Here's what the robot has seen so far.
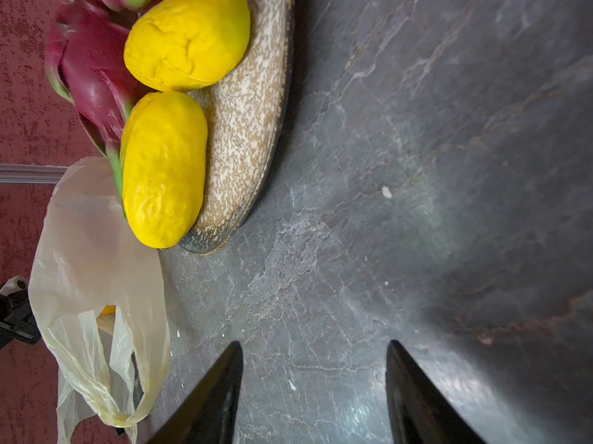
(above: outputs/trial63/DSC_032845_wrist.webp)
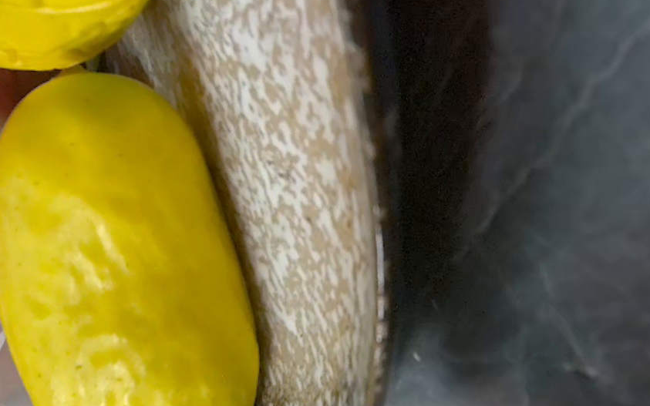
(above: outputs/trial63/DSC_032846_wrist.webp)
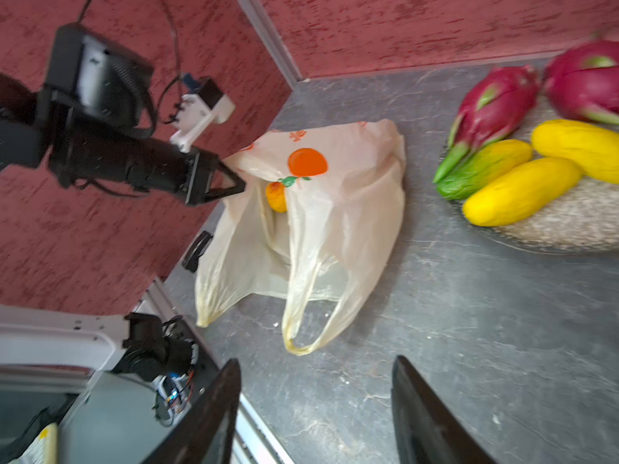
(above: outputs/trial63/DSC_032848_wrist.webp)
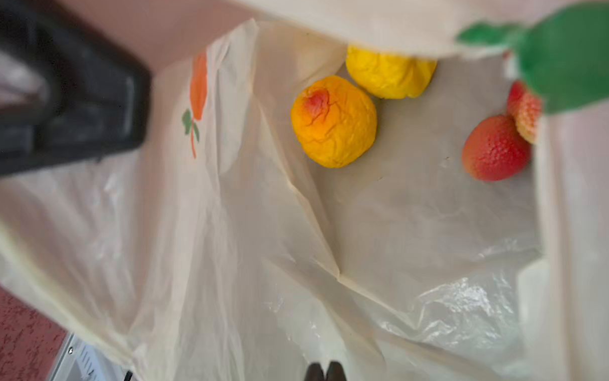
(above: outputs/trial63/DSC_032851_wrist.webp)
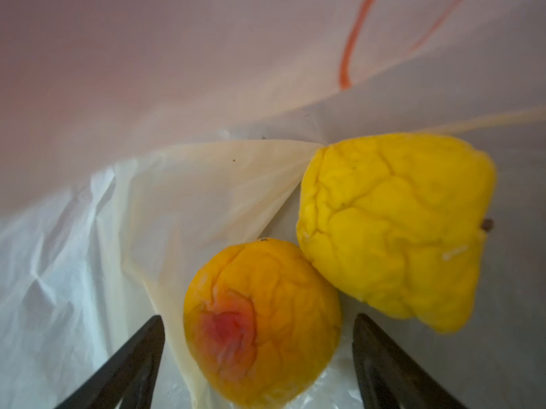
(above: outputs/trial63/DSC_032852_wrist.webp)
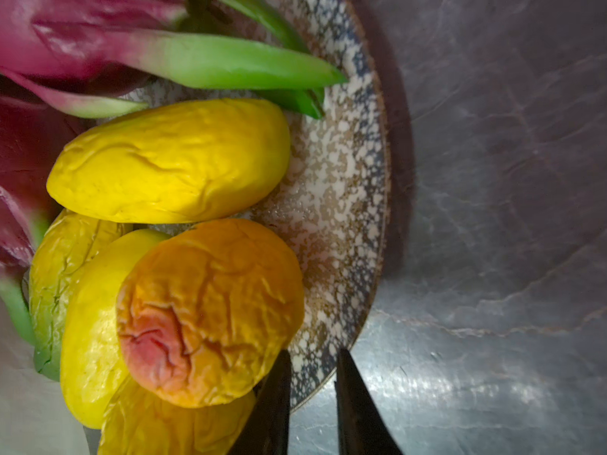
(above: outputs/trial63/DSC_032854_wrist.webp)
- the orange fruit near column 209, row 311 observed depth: 8.4 cm
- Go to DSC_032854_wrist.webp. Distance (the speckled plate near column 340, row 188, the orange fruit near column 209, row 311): 6.6 cm
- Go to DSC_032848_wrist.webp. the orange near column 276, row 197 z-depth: 48.4 cm
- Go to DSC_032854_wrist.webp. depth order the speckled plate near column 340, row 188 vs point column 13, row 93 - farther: point column 13, row 93
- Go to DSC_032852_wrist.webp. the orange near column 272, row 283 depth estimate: 8.1 cm
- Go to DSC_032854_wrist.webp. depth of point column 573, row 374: 9.3 cm
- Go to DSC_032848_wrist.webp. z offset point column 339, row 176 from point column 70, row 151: 11.3 cm
